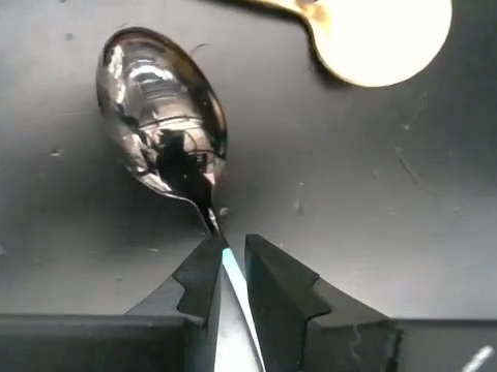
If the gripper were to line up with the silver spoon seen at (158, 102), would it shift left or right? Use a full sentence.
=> The lateral correction needed for the silver spoon seen at (158, 102) is to the left.
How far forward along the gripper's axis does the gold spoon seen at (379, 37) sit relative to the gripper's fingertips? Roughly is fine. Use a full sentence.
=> Measured along the approach axis, the fingertips are short of the gold spoon seen at (379, 37) by 3 centimeters.
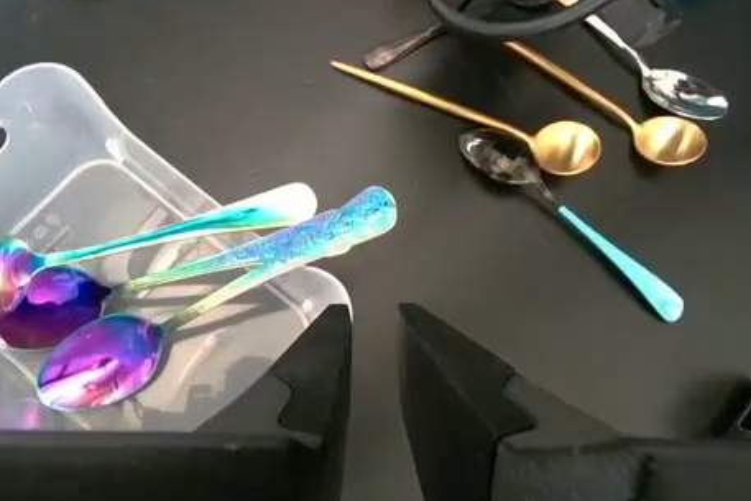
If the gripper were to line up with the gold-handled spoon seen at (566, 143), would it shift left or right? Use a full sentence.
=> The lateral correction needed for the gold-handled spoon seen at (566, 143) is to the right.
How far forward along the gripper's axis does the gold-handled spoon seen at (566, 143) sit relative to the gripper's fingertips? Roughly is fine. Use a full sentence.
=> Measured along the approach axis, the fingertips are short of the gold-handled spoon seen at (566, 143) by 23 centimeters.
